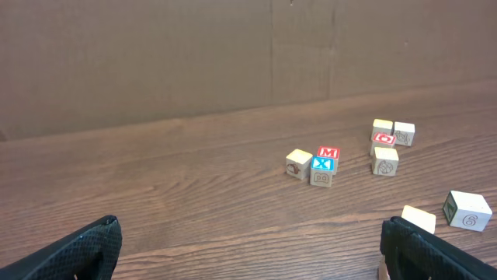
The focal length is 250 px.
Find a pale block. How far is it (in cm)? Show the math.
Location: (467, 209)
Opposite edges: (464, 227), (470, 194)
Apparent span = sqrt((470 - 464)**2 + (227 - 194)**2) = 34 px
Physical span ~ 3.9 cm
Depth = focal length * physical span / apparent span = 250 * 3.9 / 34 = 28.7 cm
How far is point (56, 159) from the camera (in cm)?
48.5
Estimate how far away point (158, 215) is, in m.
0.335
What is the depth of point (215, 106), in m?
0.626
